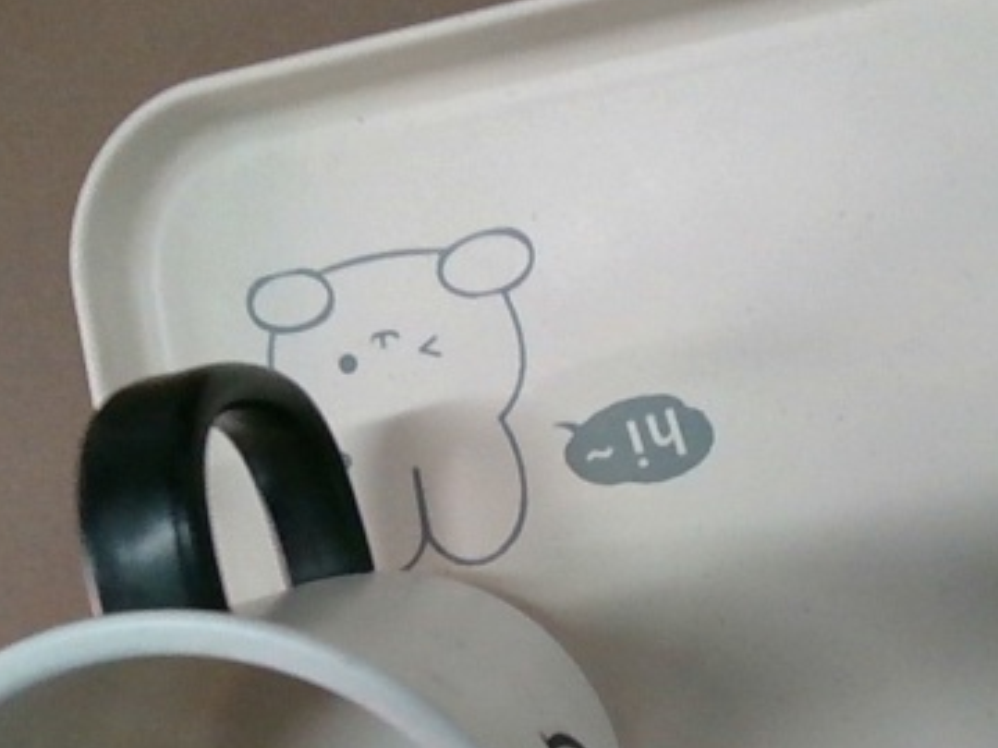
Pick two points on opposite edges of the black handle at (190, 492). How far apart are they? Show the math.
Physical size ≈ 3.7 cm
Edges: (81, 520), (339, 455)
Size in the image = √((339 - 81)² + (520 - 455)²) = 266 px
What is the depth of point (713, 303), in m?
0.20
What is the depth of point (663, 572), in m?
0.20
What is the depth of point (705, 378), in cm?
19.8
